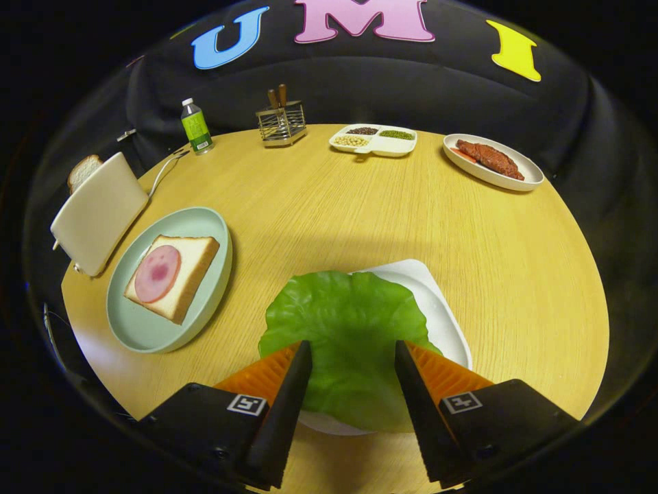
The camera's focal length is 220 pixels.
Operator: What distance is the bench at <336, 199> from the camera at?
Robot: Looking through the camera, the bench at <336, 199> is about 27.7 cm away.
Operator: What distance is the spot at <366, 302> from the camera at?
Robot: Looking through the camera, the spot at <366, 302> is about 14.8 cm away.
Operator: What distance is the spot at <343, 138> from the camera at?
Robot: Looking through the camera, the spot at <343, 138> is about 38.5 cm away.
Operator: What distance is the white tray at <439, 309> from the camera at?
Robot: Looking through the camera, the white tray at <439, 309> is about 15.5 cm away.
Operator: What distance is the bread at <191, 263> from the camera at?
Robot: Looking through the camera, the bread at <191, 263> is about 19.7 cm away.
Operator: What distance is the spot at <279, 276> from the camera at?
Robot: Looking through the camera, the spot at <279, 276> is about 20.5 cm away.
